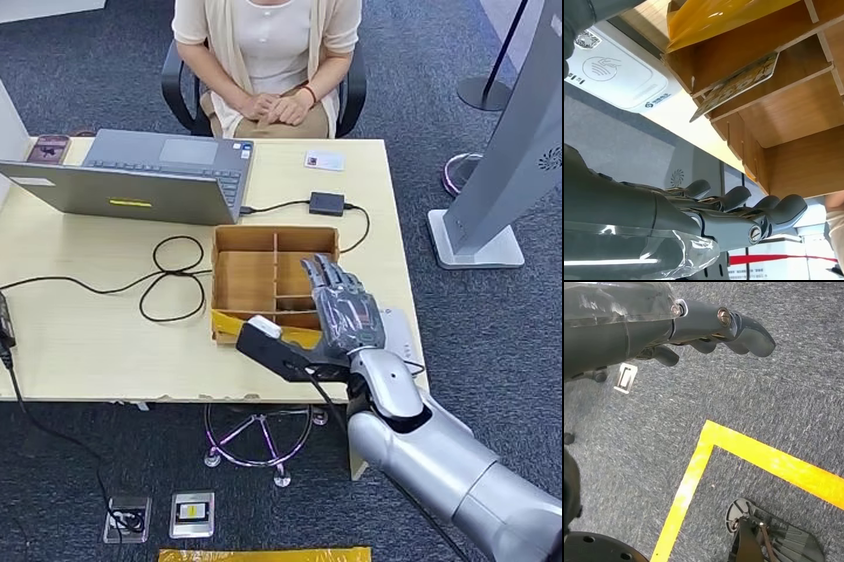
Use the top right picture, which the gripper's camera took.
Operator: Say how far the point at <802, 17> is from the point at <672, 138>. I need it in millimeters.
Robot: 1820
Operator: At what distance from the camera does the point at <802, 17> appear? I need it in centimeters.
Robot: 14.9
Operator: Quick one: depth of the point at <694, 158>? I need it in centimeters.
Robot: 123.7
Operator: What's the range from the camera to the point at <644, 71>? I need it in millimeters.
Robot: 242
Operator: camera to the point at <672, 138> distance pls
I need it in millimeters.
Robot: 1944
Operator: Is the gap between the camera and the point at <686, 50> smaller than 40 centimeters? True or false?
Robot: True.
